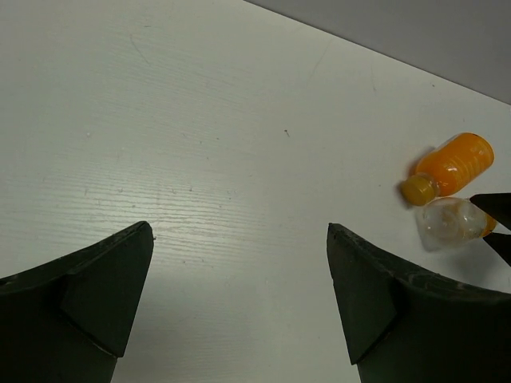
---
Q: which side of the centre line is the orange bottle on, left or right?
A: right
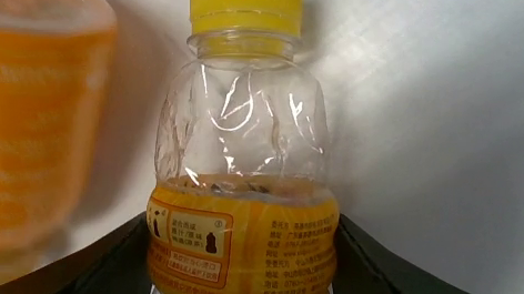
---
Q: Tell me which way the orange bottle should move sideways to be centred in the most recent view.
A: right
